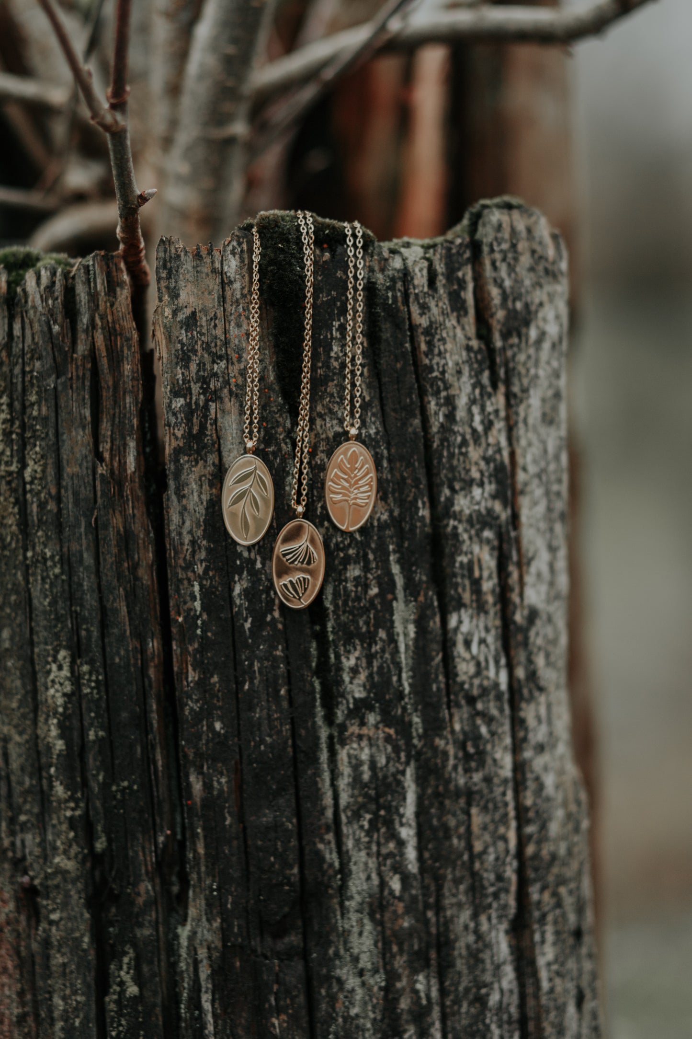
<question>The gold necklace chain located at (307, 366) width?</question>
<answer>2 millimeters</answer>
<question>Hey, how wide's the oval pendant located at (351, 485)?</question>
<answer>13 millimeters</answer>
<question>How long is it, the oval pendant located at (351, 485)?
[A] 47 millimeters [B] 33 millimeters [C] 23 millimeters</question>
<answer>C</answer>
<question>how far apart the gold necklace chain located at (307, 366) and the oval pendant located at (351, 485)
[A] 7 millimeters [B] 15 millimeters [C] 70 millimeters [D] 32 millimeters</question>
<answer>D</answer>
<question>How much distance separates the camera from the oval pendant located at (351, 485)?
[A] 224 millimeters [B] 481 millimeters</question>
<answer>A</answer>
